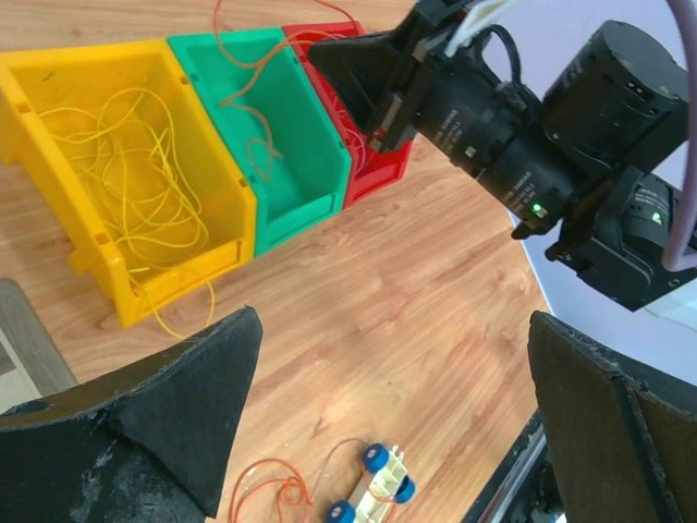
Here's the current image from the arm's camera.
Between the yellow bin near (117,158) and the red plastic bin near (379,168), the one that lies farther from the camera is the red plastic bin.
Width-wise, the yellow bin near (117,158) comes in at 13.0 cm.
